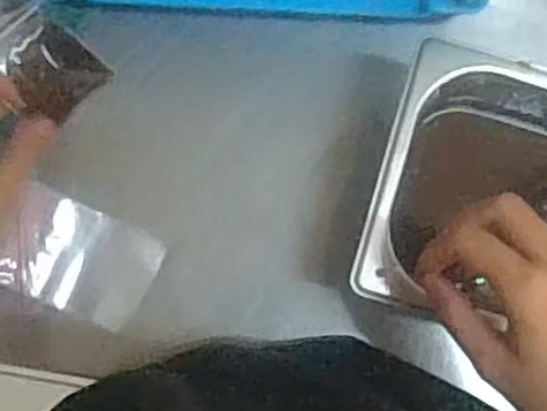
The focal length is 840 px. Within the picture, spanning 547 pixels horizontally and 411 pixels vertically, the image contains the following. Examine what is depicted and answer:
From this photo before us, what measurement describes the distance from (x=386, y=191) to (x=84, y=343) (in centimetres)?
33.5

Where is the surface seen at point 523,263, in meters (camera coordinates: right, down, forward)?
(0.112, 0.026, 0.375)

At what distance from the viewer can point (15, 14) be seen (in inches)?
22.39

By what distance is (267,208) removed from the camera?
1.930ft

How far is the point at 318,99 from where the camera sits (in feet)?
1.916

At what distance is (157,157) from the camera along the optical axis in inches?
23.25

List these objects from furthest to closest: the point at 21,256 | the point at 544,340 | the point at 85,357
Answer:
the point at 85,357
the point at 21,256
the point at 544,340

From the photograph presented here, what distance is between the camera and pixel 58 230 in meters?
0.576

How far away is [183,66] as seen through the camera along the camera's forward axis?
23.34 inches

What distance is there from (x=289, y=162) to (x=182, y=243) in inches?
3.68

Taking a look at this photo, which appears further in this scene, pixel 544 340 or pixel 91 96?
pixel 91 96

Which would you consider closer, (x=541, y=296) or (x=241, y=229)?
(x=541, y=296)

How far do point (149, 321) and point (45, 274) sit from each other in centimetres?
7.6

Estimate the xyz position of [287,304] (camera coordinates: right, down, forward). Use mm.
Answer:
(9, 68, 574)

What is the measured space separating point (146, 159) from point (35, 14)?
0.122 metres

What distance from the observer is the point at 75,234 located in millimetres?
578

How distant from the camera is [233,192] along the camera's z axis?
1.937 feet

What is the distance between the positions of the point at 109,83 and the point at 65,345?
0.240 meters

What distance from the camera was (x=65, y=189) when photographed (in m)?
0.580

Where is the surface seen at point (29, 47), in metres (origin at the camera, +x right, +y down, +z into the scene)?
(-0.165, -0.107, 0.572)

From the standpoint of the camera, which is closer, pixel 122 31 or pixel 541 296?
pixel 541 296

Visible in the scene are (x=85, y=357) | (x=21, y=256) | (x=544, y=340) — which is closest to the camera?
(x=544, y=340)

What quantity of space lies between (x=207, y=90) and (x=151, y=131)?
49 millimetres
